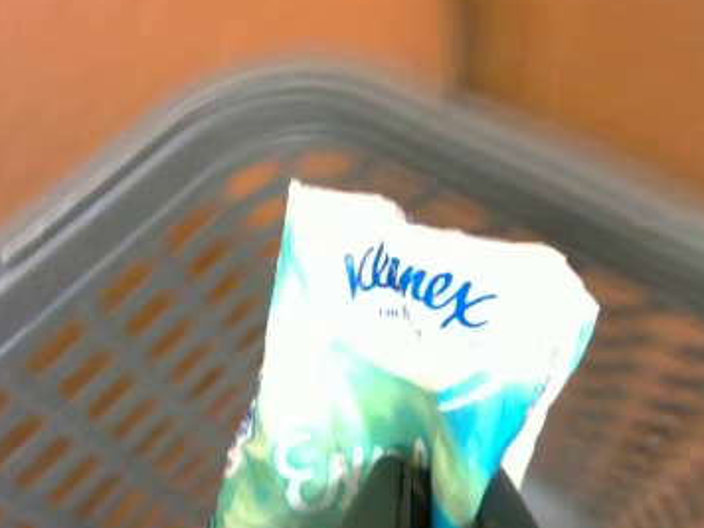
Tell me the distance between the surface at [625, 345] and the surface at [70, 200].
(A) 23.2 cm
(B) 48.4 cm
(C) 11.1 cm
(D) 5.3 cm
A
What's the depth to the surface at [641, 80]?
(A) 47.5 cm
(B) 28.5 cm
A
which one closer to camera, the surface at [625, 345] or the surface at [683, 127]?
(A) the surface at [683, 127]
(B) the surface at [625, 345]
B
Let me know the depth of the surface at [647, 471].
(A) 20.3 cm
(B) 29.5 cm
B
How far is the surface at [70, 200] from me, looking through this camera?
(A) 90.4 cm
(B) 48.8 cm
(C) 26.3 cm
C
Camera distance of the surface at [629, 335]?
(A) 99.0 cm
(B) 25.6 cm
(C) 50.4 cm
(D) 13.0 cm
B
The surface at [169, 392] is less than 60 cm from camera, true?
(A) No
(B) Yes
B
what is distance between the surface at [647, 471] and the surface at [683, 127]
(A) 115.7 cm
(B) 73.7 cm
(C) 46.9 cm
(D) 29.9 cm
D
